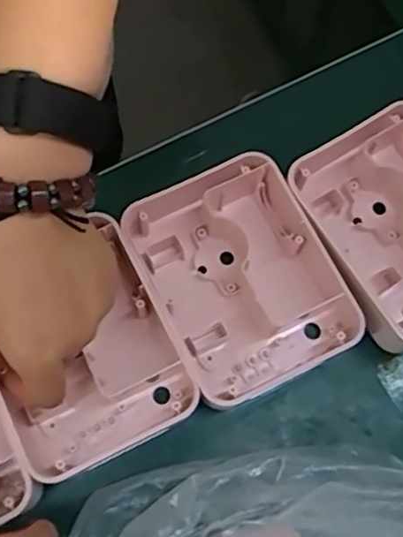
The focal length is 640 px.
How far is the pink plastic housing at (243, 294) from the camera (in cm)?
37.2
